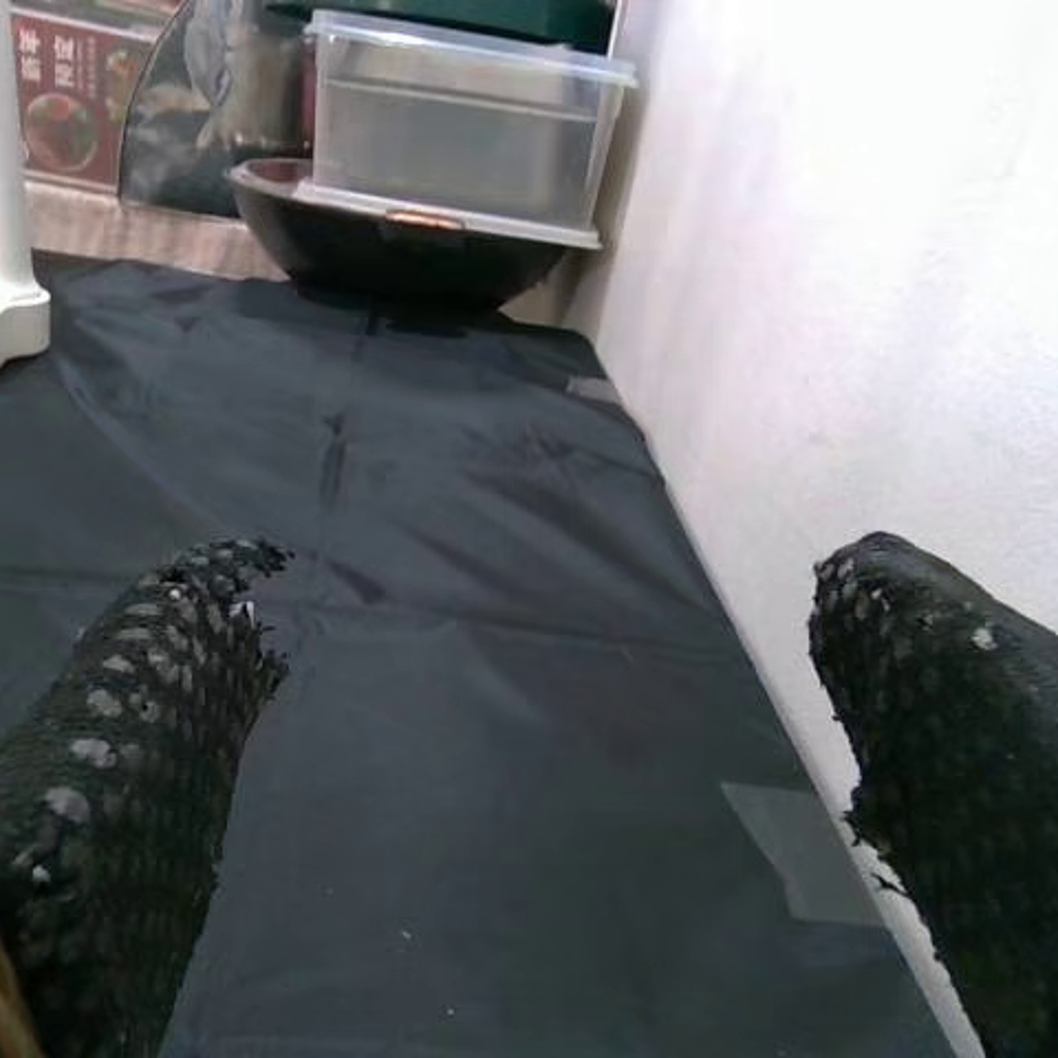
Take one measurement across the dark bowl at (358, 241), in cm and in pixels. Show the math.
Actual size ~ 29.2 cm
Edge pixels: (236, 200), (518, 295)
Size in pixels = sqrt((518 - 236)**2 + (295 - 200)**2) = 298 px
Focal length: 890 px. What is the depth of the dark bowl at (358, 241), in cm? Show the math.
Depth = focal length * actual size / size in pixels = 890 * 29.2 / 298 = 87.2 cm
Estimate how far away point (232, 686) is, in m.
0.09
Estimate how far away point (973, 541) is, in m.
0.28
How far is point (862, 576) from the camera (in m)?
0.09
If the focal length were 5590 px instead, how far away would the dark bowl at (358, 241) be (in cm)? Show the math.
Depth = focal length * actual size / size in pixels = 5590 * 29.2 / 298 = 547.7 cm
